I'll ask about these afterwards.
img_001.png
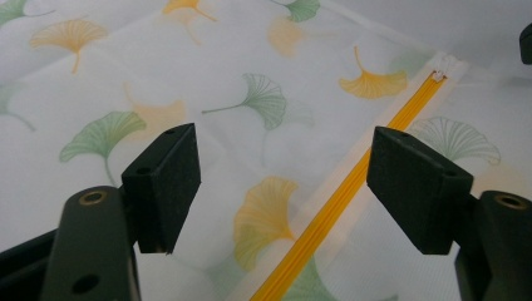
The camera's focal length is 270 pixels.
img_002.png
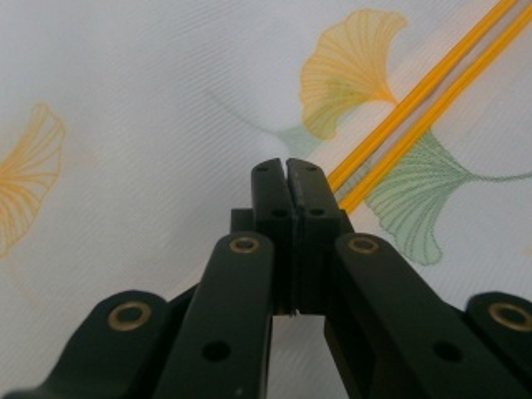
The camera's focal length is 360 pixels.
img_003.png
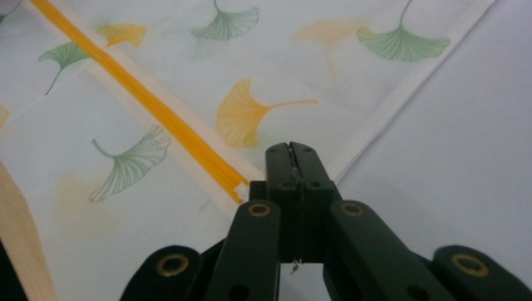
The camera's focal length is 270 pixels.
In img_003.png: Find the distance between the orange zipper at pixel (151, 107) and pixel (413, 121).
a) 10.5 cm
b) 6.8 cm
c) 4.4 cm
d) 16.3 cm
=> d) 16.3 cm
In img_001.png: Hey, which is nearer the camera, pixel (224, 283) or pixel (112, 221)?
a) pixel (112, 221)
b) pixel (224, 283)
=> a) pixel (112, 221)
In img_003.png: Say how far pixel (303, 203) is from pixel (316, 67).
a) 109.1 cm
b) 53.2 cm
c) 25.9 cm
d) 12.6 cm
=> d) 12.6 cm
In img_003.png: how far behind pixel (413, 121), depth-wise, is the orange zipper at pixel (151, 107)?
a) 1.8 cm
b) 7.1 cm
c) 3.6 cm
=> c) 3.6 cm
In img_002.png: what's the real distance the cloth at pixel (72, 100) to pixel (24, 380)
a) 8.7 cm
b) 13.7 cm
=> a) 8.7 cm
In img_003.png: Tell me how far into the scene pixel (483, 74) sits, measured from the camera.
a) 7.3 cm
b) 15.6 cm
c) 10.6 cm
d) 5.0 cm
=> b) 15.6 cm
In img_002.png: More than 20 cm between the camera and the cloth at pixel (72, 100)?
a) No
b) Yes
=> a) No
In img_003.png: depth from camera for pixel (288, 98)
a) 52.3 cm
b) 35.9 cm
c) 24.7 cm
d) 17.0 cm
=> d) 17.0 cm
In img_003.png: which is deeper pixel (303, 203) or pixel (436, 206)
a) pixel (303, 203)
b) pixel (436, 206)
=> b) pixel (436, 206)
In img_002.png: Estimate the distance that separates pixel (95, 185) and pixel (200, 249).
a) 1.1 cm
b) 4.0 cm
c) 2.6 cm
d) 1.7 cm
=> b) 4.0 cm
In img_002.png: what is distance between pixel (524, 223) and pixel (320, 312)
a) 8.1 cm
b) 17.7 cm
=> a) 8.1 cm
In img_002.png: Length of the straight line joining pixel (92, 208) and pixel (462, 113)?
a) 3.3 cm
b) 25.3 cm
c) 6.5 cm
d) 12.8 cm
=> d) 12.8 cm
